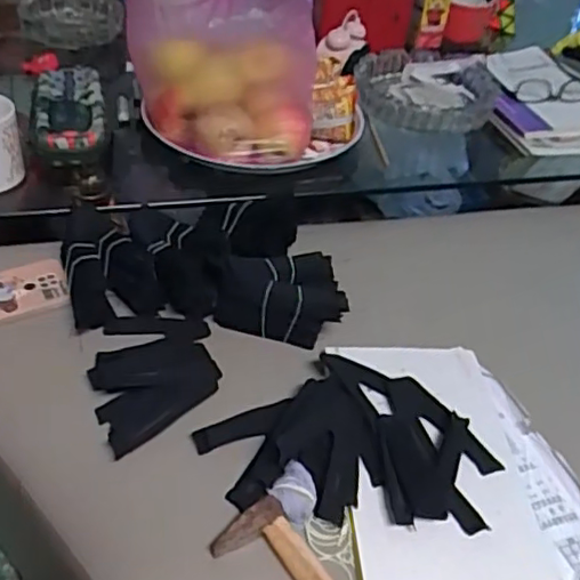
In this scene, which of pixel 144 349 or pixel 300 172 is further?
pixel 300 172

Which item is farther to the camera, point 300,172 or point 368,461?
point 300,172

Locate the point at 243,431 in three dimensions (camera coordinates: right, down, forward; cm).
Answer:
(-4.4, 13.5, 65.6)

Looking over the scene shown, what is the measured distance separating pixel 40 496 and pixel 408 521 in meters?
0.322

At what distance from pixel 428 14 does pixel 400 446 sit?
878mm

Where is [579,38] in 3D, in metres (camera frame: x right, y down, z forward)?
(0.520, -0.452, 1.301)

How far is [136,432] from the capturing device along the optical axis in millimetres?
633

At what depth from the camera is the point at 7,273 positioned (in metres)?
0.779

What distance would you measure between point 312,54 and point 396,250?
11.63 inches

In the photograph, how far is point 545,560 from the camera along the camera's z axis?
0.593 m

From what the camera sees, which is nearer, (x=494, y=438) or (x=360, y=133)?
(x=494, y=438)

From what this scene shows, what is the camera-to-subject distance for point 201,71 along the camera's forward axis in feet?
3.030

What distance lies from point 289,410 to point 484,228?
0.509 meters

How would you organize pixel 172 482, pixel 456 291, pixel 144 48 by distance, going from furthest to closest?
pixel 456 291 > pixel 144 48 > pixel 172 482

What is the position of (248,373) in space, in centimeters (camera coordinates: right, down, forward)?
(-4.4, 8.8, 72.0)

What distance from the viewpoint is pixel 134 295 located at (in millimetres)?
740

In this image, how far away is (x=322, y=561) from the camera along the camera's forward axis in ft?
1.908

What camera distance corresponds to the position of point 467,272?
103.2cm

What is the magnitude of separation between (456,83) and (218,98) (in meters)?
0.410

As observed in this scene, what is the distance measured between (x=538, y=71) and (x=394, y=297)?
52.5cm

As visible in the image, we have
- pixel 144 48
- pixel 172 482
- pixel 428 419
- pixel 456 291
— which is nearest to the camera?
pixel 172 482

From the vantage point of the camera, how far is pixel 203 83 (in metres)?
0.911

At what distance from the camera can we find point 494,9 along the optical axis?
1.303 metres
